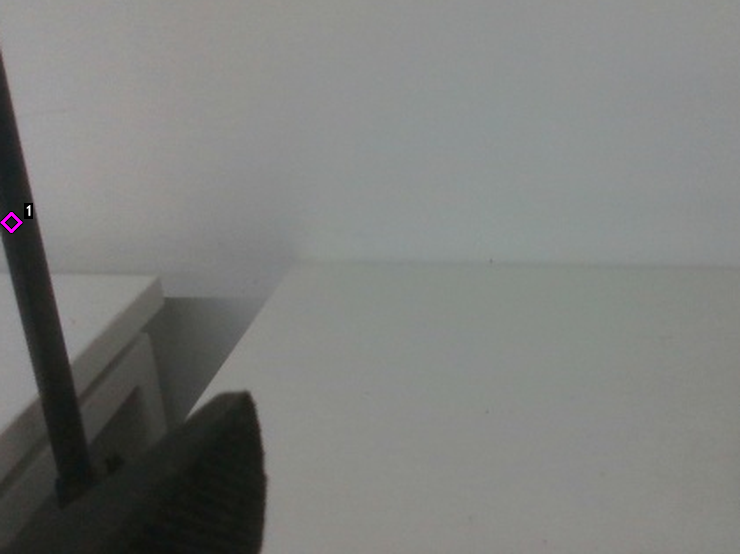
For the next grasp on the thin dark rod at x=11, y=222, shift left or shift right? left
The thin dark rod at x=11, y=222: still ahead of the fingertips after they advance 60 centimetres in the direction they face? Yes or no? No.
